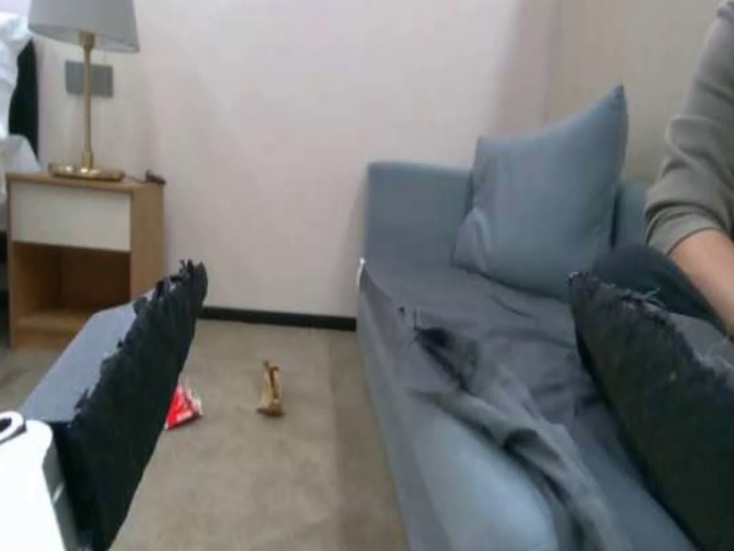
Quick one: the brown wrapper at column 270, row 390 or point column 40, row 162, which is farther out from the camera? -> point column 40, row 162
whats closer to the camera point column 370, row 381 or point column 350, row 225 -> point column 370, row 381
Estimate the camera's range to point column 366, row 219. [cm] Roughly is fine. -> 181
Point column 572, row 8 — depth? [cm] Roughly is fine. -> 178
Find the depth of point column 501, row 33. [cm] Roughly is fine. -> 190
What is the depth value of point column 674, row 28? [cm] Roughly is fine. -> 124
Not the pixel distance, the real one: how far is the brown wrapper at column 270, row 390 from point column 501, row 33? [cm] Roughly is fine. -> 149
